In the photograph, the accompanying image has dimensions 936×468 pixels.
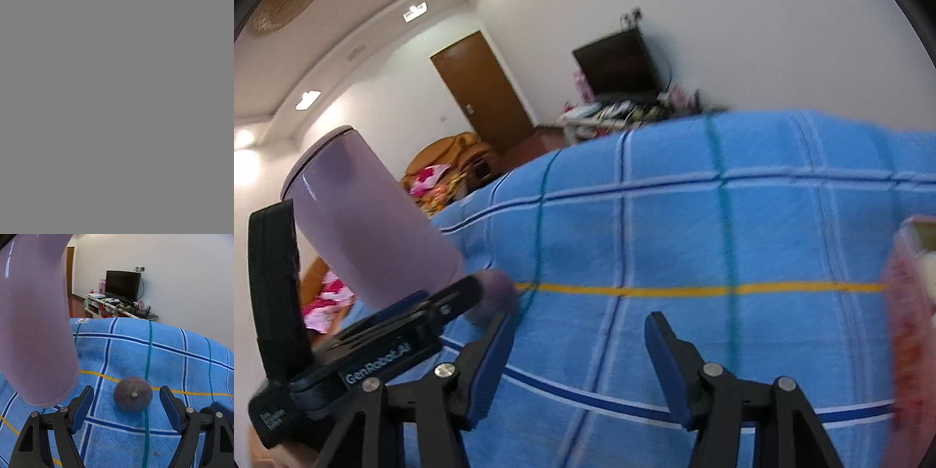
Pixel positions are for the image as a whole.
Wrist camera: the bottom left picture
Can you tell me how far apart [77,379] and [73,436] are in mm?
93

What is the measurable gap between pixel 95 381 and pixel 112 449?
0.352 feet

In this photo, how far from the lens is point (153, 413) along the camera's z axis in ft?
0.450

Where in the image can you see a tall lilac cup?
(26, 324)

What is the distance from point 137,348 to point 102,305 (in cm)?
178.9

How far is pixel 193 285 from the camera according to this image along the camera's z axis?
2.831 ft

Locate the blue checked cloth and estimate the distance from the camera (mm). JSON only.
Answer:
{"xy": [179, 360], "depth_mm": 189}

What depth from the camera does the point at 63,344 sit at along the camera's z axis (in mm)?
125

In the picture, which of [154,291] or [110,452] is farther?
[154,291]

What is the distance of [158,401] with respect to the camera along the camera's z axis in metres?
0.155

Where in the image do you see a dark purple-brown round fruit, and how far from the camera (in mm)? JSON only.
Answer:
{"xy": [133, 395], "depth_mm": 105}

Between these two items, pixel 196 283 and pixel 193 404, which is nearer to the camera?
pixel 193 404

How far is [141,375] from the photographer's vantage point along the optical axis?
18.4 cm

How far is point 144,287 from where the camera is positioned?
140.4 centimetres

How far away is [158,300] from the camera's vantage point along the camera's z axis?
131.4 cm

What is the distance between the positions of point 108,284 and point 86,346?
1943 mm

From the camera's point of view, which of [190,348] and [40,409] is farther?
[190,348]

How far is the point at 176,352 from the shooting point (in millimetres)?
194

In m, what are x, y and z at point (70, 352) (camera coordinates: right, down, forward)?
(-0.066, 0.002, 0.148)

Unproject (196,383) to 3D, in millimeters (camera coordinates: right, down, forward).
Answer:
(157, 64, 172)
